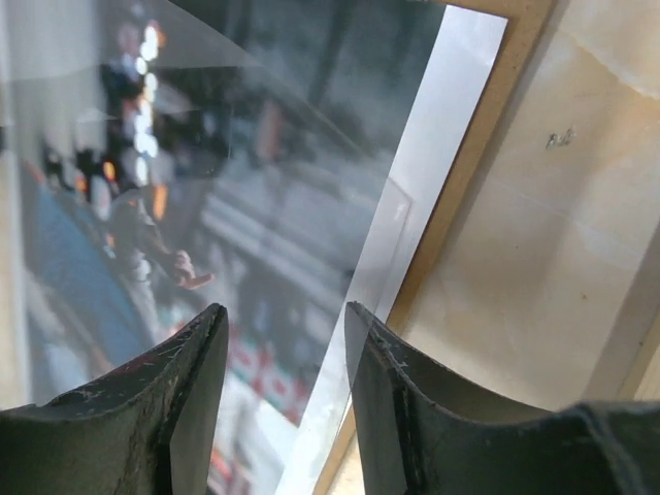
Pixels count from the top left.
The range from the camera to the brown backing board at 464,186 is 13 centimeters.
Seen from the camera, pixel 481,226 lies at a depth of 13 centimeters.
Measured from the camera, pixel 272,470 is 21 centimeters away.
